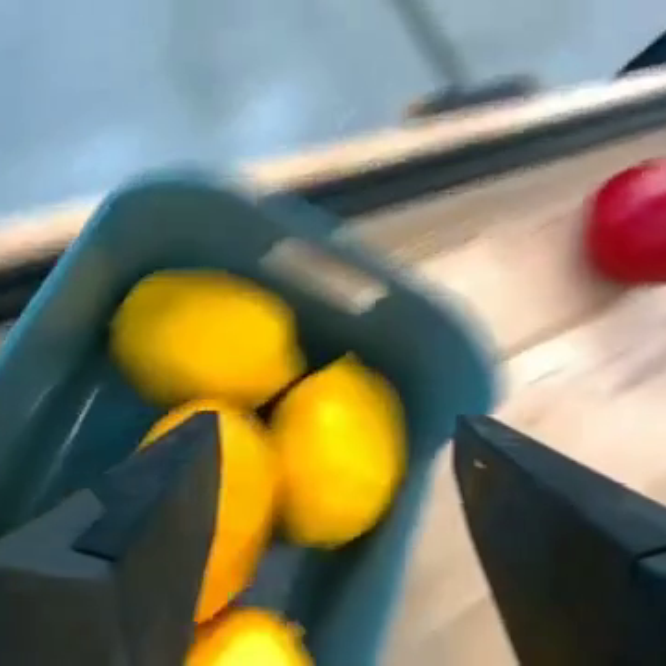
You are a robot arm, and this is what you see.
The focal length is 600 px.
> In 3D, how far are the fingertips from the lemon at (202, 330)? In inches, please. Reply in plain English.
The lemon at (202, 330) sits 4.3 in from the gripper's fingertips.
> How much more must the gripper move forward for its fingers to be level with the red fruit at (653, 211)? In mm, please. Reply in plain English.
The fingertips would come level with the red fruit at (653, 211) after a forward move of 216 mm.
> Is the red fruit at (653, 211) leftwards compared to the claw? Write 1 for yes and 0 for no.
0
